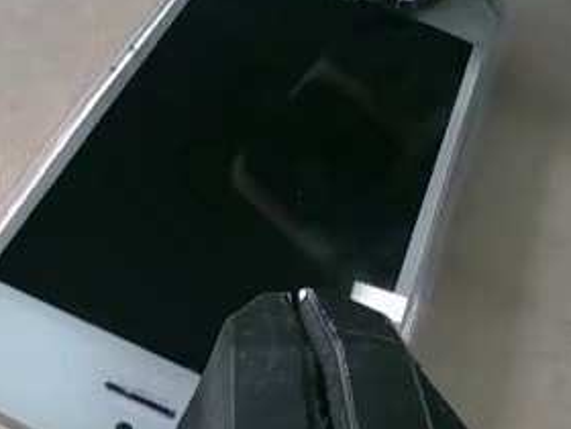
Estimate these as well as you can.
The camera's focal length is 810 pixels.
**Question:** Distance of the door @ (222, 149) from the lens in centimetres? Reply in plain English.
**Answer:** I can't see the door here.

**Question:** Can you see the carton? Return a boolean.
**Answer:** False

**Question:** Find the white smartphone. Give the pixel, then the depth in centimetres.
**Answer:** (235, 166), 13.3 cm

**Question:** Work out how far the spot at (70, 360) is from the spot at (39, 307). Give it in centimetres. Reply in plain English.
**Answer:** 0.9 cm or so.

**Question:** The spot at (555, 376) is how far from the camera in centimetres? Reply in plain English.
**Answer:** The spot at (555, 376) sits about 12.4 cm away.

